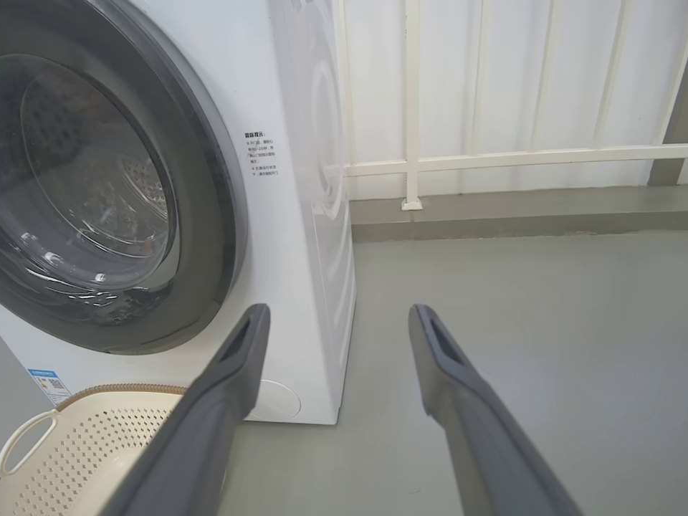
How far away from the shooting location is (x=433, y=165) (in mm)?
1024

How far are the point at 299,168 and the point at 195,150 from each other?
107 millimetres

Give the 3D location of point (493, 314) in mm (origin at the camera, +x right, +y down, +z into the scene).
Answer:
(321, 121, 756)

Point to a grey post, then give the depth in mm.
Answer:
(687, 92), 900 mm

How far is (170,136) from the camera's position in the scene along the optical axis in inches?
12.80

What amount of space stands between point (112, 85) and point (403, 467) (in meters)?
0.576

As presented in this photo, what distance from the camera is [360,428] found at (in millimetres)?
546

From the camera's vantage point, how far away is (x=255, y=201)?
378mm

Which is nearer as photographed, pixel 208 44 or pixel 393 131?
pixel 208 44

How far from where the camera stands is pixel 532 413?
53.5 centimetres

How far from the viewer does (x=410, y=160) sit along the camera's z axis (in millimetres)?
1015

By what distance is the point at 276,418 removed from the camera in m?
0.546

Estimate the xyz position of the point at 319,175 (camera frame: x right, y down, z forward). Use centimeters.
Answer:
(-3.1, -10.9, 45.8)

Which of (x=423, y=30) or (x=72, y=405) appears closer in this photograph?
(x=72, y=405)

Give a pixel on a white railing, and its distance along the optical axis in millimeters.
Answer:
(558,154), 1004 millimeters

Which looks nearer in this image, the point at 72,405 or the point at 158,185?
the point at 158,185

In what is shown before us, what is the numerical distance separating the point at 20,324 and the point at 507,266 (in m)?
1.020

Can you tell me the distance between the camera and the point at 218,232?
0.362 meters

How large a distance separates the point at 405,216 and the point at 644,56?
0.738m
